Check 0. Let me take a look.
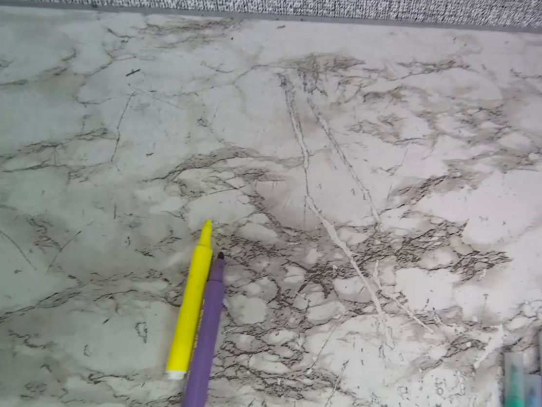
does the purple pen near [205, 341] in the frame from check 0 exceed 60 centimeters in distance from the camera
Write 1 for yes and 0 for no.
0

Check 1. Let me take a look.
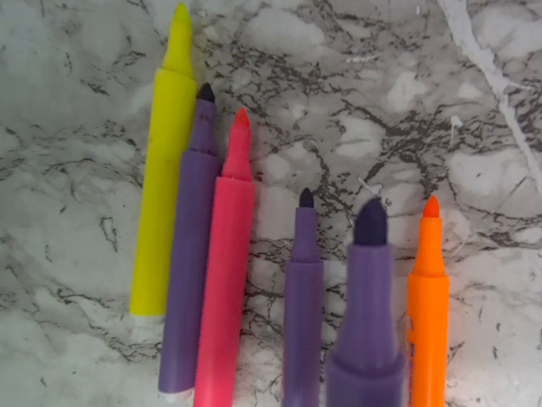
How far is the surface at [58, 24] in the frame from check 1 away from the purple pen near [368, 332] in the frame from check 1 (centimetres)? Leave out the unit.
20.2

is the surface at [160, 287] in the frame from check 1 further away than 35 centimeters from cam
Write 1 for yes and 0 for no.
0

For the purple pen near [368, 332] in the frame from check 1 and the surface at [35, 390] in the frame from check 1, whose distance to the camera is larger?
surface at [35, 390] in the frame from check 1

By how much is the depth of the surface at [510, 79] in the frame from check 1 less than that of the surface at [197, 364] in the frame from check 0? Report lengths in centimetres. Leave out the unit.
14.9

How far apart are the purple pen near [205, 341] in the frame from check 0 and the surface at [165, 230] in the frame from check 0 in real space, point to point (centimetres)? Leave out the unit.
10.5

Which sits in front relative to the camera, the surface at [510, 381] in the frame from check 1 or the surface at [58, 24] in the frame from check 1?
surface at [510, 381] in the frame from check 1

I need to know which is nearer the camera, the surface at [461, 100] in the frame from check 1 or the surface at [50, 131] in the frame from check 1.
surface at [461, 100] in the frame from check 1

